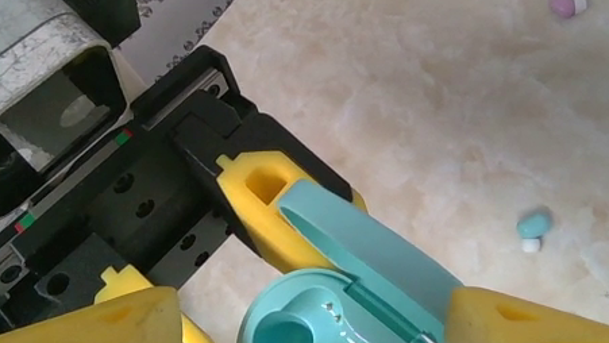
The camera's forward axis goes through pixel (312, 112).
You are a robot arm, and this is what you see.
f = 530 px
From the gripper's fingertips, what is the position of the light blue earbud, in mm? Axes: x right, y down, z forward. (144, 38, 252)
